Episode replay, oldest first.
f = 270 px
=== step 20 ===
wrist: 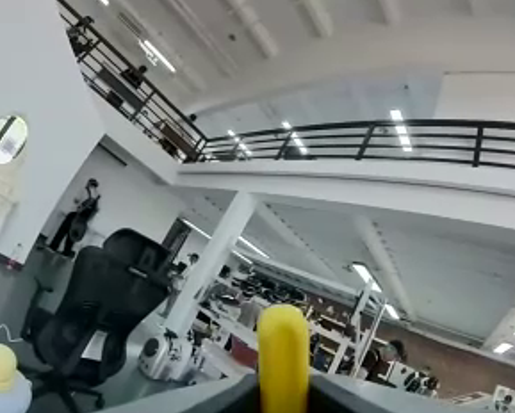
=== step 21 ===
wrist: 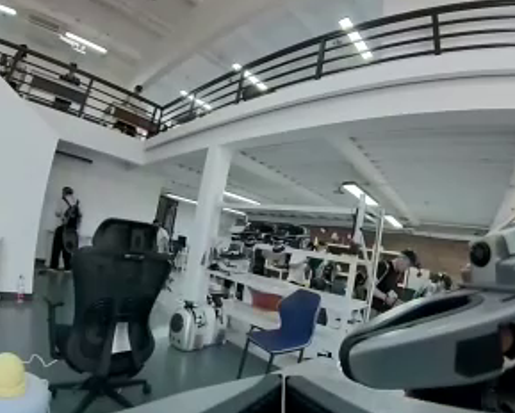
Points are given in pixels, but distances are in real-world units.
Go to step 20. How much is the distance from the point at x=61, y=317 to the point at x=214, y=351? approx. 2.20 m
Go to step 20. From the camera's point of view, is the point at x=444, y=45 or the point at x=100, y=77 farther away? the point at x=100, y=77
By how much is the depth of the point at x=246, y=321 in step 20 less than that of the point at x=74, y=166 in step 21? 2.06 m
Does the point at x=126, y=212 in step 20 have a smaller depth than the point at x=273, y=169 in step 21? no
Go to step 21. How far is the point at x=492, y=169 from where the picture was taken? approx. 2.84 m
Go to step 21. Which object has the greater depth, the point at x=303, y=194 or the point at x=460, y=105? the point at x=303, y=194
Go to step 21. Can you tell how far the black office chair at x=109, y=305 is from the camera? approx. 1.24 m
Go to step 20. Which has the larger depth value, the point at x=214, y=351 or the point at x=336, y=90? the point at x=336, y=90
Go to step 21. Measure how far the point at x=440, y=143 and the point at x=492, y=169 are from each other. approx. 0.97 m
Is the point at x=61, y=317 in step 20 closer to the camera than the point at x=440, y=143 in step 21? yes
